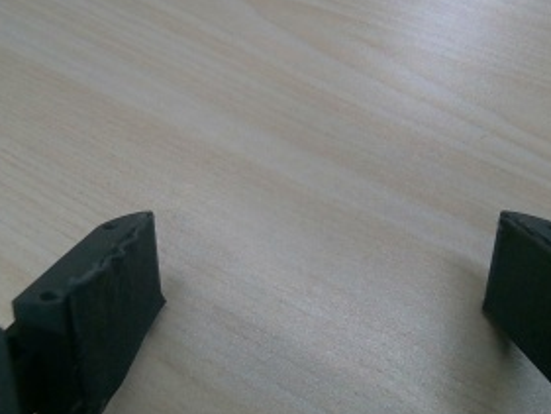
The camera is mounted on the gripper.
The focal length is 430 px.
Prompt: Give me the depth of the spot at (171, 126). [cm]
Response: About 13.1 centimetres.

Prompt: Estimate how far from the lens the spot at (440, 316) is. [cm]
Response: About 10.3 centimetres.

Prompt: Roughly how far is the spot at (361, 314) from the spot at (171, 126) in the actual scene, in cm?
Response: About 7.9 centimetres.

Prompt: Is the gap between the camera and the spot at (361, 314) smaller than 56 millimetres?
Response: No.

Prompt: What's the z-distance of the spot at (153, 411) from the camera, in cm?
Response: About 9.5 centimetres.

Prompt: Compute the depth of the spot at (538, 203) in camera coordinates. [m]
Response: About 0.117 metres.

